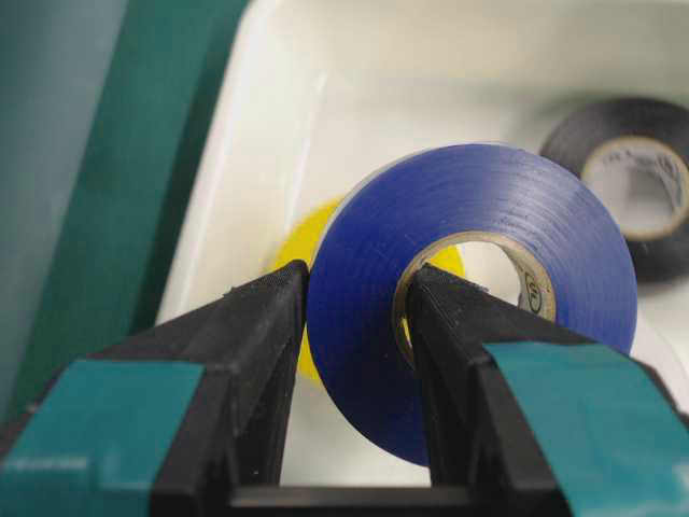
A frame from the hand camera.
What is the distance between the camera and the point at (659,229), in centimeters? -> Its depth is about 23.8 centimeters.
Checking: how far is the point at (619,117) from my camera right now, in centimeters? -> It's 24.7 centimeters away.
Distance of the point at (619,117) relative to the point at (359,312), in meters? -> Around 0.159 meters.
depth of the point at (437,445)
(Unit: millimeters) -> About 116 millimeters.
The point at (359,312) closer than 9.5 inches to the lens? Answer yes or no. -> yes
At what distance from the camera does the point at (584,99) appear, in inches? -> I'd estimate 10.5 inches.
